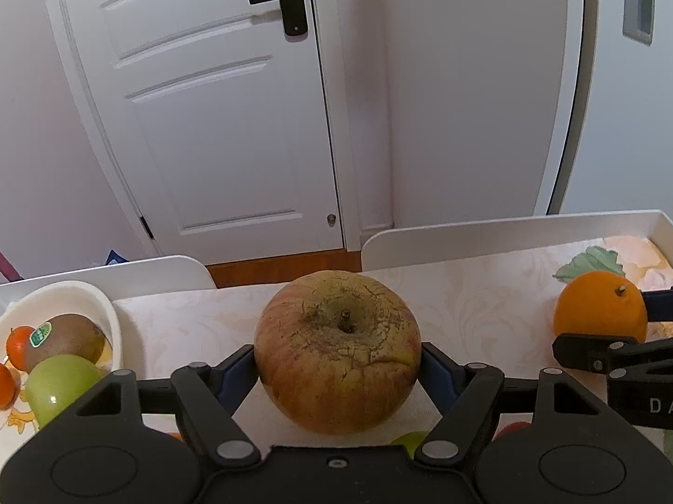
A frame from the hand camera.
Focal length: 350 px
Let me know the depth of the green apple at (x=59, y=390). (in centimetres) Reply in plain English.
Somewhere near 12.8 centimetres.
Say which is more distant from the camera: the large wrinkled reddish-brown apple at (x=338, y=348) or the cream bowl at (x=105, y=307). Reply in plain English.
The cream bowl lies farther out.
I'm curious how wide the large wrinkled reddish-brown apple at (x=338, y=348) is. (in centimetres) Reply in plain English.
Approximately 6.4 centimetres.
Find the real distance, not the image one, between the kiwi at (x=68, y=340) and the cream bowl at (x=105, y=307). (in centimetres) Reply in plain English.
Just about 3.6 centimetres.
